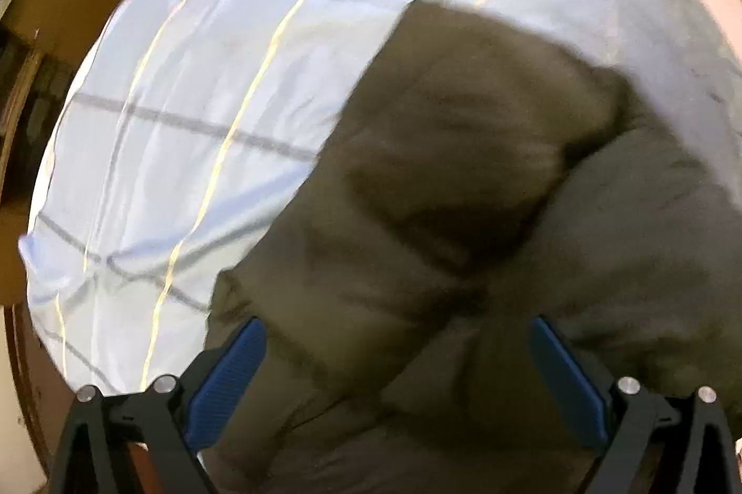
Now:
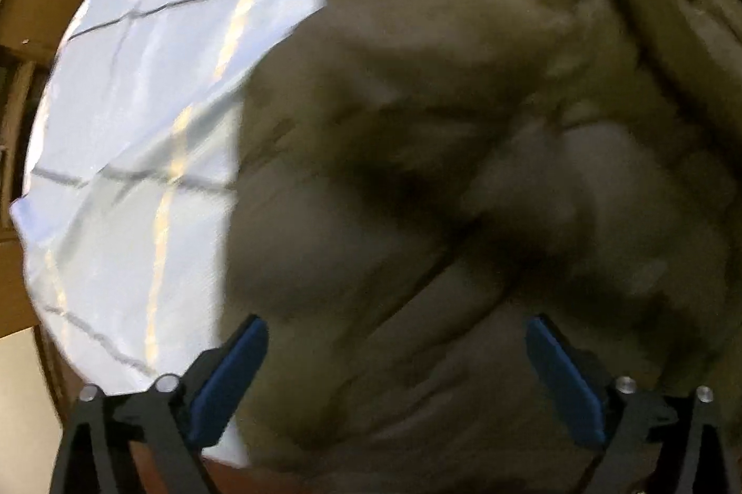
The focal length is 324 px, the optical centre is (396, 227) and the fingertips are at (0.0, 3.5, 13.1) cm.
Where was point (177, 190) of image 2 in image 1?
[168, 295]
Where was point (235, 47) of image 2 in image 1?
[214, 201]
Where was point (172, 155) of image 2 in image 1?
[166, 271]
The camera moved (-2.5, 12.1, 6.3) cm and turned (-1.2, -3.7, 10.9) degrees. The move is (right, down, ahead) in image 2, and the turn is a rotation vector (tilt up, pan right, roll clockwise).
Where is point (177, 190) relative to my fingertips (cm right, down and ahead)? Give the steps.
Match in image 1: (168, 295)
Lens distortion: too large to triangulate
Depth by eye ≈ 18.5 cm
Right of the camera ≈ -15.1 cm
Down from the camera ≈ -2.6 cm
From the fingertips = (right, down, depth) - fingertips = (-15.1, -2.6, 18.5) - (0.0, 3.5, 13.1) = (-15.1, -6.1, 5.4) cm
Between the fingers? no
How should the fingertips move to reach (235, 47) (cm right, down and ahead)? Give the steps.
Match in image 1: (214, 201)
Lens distortion: too large to triangulate
Depth by eye ≈ 17.4 cm
Right of the camera ≈ -10.8 cm
Down from the camera ≈ -12.1 cm
From the fingertips = (right, down, depth) - fingertips = (-10.8, -12.1, 17.4) - (0.0, 3.5, 13.1) = (-10.8, -15.6, 4.3) cm
Between the fingers? no
